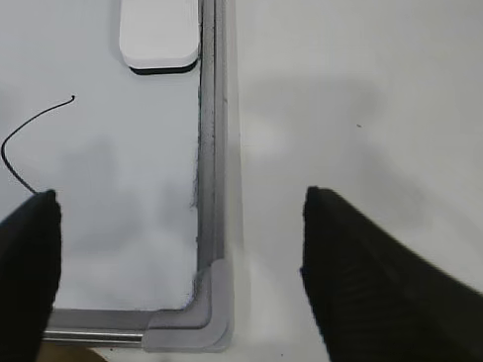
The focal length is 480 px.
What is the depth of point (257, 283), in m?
0.287
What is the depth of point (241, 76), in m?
0.371
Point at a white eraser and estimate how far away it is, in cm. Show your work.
Location: (158, 9)
Endpoints: (122, 9), (197, 9)
Size in the image = 197 − 122 = 75 px
Physical size ≈ 5.8 cm
Distance = focal length × physical size / size in the image = 480 × 5.8 / 75 = 37.1 cm
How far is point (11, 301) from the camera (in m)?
0.087
